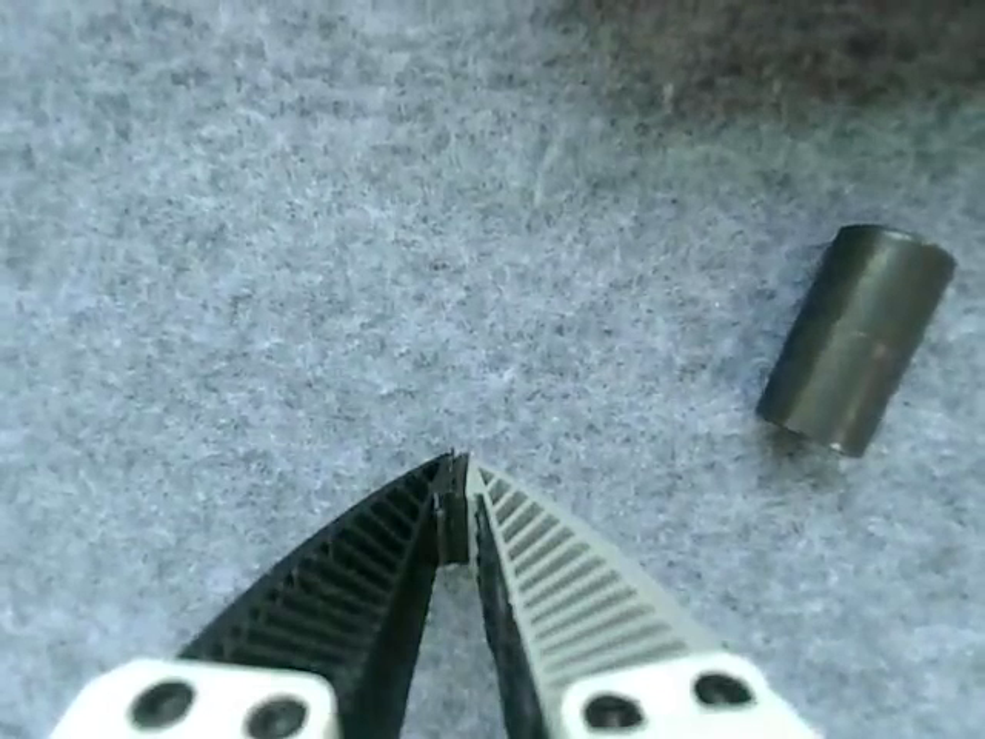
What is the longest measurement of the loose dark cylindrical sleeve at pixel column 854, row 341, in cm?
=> It's 3.2 cm long.
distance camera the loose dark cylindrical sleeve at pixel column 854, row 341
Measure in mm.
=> Depth: 102 mm.
